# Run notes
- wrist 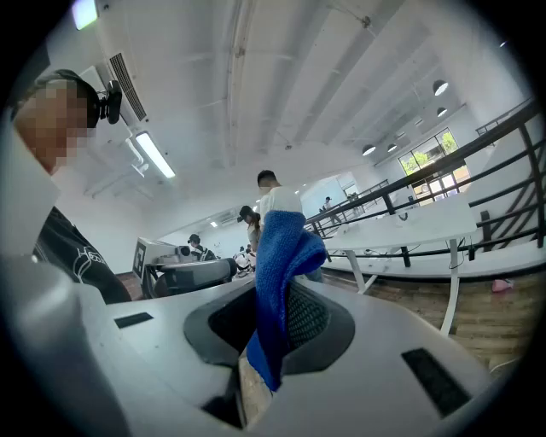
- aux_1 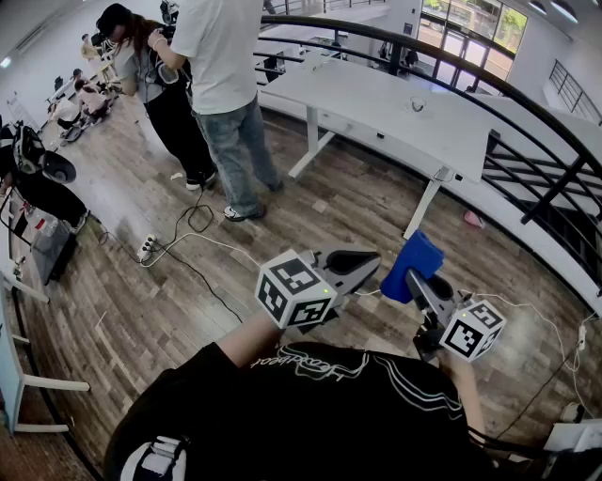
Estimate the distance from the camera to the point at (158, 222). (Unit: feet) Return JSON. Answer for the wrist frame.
{"estimate_ft": 10.2}
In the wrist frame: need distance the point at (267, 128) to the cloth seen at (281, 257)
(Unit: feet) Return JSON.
{"estimate_ft": 13.3}
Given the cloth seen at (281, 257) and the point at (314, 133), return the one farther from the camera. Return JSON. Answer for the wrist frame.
{"estimate": "point at (314, 133)"}
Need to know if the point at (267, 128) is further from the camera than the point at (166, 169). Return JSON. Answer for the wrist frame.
{"estimate": true}
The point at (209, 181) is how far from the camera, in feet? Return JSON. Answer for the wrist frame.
{"estimate_ft": 12.2}
